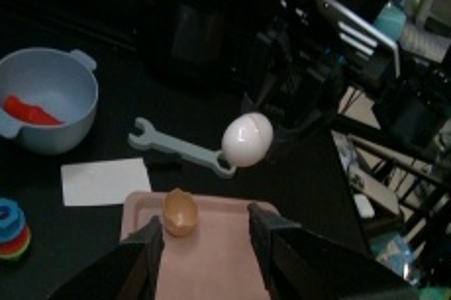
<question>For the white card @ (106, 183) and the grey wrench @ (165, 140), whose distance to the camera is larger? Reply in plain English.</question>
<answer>The grey wrench.</answer>
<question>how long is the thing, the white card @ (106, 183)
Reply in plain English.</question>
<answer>Around 10.0 cm, longest side.</answer>
